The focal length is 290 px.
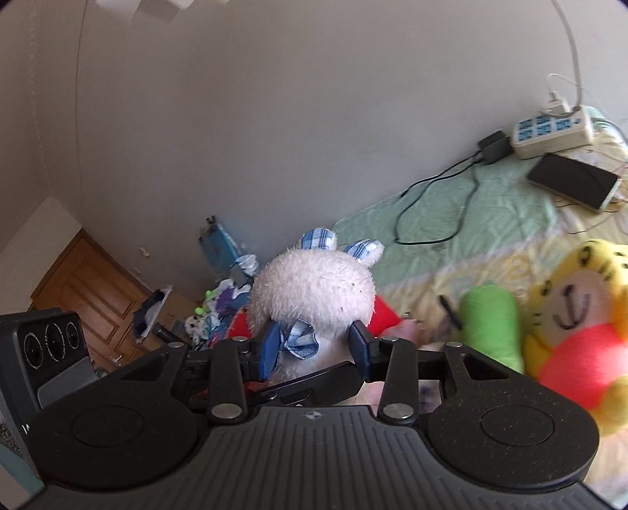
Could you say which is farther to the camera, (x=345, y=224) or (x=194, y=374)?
(x=345, y=224)

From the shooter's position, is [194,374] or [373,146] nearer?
[194,374]

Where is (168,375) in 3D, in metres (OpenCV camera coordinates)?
(-0.040, 0.033, 0.068)

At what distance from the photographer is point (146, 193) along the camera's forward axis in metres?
1.202

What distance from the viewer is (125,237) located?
178.3cm

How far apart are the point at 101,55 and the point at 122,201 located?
91.5 centimetres

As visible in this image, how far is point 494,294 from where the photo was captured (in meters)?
0.240

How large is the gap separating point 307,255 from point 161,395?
104 mm

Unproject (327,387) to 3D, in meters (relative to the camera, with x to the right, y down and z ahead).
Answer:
(0.005, 0.056, 0.115)

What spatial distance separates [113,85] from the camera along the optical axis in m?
0.747

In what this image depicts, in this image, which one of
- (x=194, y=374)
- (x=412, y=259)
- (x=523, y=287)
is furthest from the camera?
(x=412, y=259)

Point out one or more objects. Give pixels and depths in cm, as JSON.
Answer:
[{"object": "bedsheet", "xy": [491, 212], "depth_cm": 40.3}, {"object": "white plush", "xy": [314, 290], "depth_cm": 13.4}]

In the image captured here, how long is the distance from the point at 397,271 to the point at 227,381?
462 mm

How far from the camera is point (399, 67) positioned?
474mm

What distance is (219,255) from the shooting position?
1155mm

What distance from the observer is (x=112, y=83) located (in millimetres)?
742

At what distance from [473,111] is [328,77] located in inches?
12.36

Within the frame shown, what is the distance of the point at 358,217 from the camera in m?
0.777
